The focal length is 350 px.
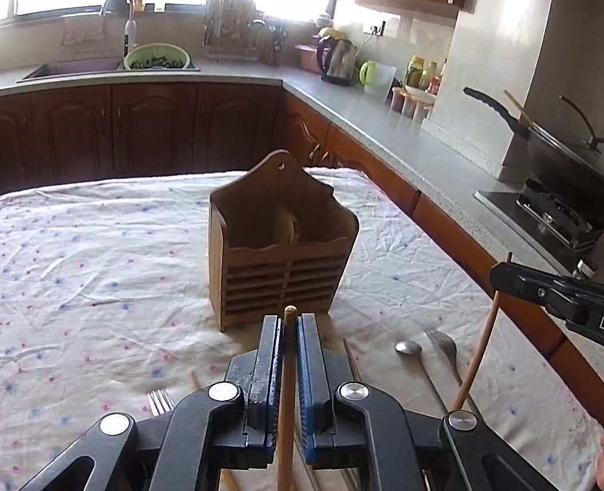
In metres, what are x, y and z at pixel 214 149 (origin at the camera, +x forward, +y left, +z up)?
(1.494, 0.385, 0.425)

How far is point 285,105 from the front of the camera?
140.3 cm

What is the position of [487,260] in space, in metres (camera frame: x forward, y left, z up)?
(0.609, -0.355, -0.030)

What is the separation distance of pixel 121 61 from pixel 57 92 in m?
0.478

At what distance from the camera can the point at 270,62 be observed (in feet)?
5.485

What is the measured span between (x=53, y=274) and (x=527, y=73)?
1.125 metres

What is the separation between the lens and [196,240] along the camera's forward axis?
507mm

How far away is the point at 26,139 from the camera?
1079mm

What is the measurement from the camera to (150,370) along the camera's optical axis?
324mm

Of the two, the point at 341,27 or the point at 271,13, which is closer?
the point at 271,13

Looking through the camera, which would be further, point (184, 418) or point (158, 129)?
point (158, 129)

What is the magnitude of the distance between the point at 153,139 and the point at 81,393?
4.248 feet

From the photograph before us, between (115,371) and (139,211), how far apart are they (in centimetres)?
30.1

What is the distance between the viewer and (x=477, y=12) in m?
0.818

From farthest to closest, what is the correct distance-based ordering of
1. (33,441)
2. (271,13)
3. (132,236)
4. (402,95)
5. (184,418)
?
1. (271,13)
2. (402,95)
3. (132,236)
4. (33,441)
5. (184,418)

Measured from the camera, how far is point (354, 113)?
3.662ft

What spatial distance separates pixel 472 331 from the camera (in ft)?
1.507

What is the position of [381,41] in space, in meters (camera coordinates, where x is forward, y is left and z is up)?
(1.587, -0.425, 1.055)

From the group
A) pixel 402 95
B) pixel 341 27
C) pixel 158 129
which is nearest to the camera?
pixel 402 95

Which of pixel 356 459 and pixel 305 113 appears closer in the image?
pixel 356 459

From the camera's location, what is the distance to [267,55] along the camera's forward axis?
165.2 centimetres

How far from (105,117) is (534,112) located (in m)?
1.514

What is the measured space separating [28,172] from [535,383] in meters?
1.766
